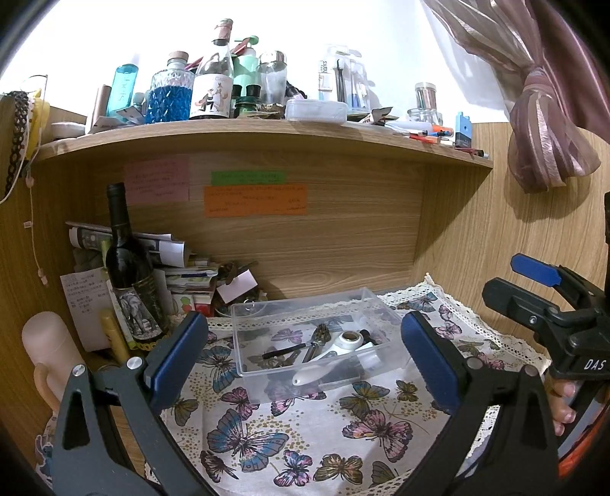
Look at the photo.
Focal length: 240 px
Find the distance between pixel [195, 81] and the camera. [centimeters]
21 centimeters

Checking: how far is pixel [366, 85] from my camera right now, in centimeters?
40 centimeters

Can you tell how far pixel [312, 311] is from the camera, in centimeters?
47 centimeters

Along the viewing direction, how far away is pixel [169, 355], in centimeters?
7 centimeters

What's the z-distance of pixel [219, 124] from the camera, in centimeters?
20 centimeters

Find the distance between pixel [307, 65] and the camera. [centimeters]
40 centimeters

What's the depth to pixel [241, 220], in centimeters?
45 centimeters

